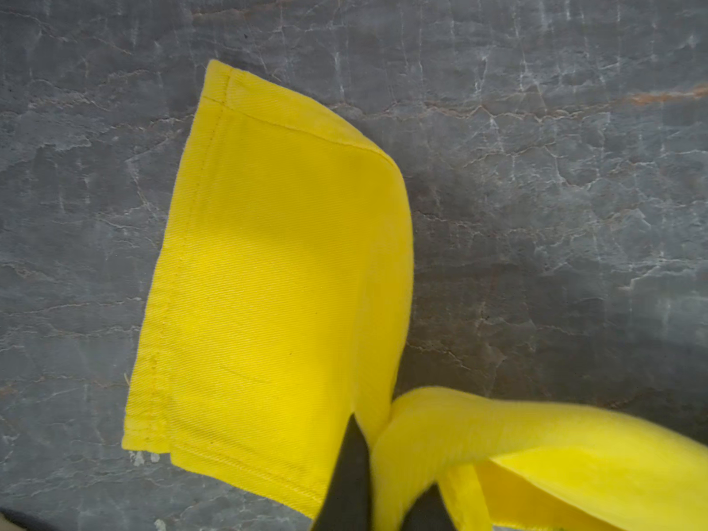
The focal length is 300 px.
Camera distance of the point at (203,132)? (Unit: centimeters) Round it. 17 centimeters.
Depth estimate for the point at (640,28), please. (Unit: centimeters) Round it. 15 centimeters.
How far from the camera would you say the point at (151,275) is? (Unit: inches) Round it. 7 inches.
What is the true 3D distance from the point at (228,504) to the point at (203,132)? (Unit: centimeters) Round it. 21 centimeters.
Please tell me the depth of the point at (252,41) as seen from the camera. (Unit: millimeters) 163 millimeters.
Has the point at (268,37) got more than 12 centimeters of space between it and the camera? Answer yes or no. Yes.
